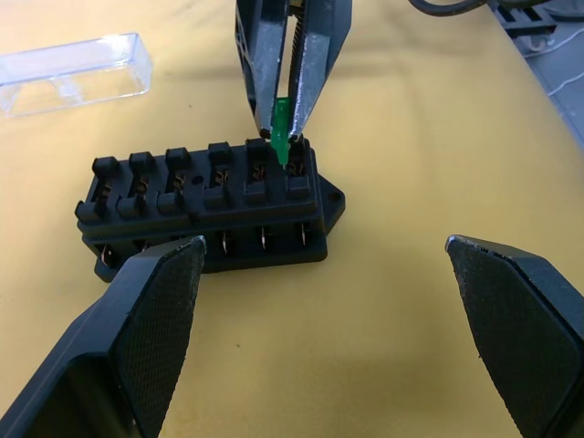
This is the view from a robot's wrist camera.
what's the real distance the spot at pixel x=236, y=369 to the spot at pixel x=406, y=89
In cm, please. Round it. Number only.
17
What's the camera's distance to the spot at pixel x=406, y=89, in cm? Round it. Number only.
20
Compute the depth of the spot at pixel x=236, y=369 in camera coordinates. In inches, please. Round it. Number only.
5
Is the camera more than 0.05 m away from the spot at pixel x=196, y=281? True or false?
true
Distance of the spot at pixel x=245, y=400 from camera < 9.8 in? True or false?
true
